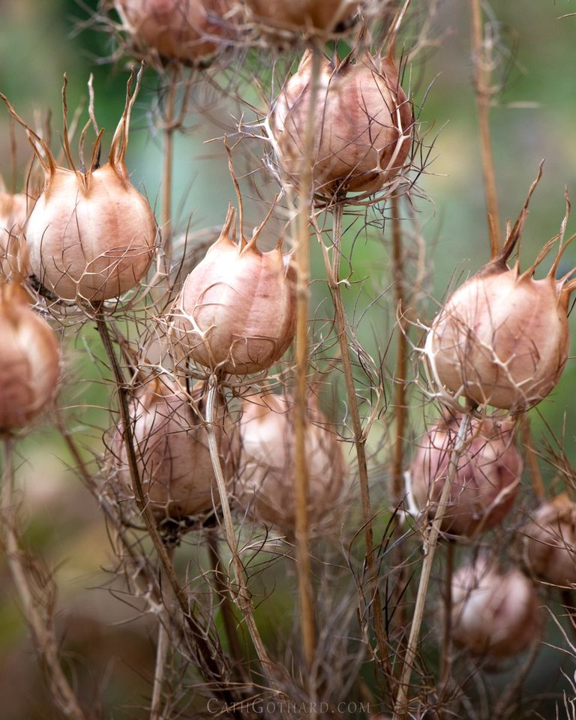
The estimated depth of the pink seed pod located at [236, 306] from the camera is 0.241 m.
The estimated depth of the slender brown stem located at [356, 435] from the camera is 0.252 m.
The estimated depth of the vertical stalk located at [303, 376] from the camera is 0.208 m.
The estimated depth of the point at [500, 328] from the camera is 0.236 m.
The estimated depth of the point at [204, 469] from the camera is 0.273 m.
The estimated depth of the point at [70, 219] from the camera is 0.246 m.
